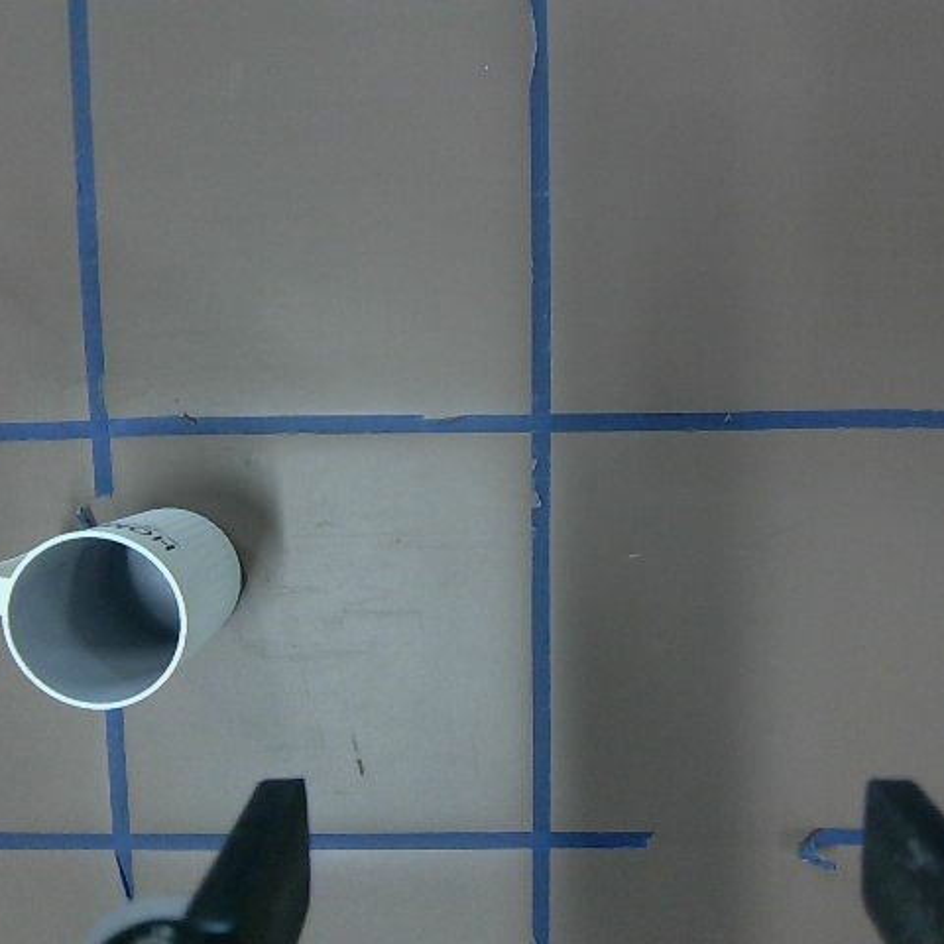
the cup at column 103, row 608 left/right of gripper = Left.
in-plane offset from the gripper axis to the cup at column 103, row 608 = Left by 23.5 centimetres, down by 5.2 centimetres.
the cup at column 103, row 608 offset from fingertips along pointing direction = 32.9 centimetres.
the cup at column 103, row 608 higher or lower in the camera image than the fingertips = Higher.
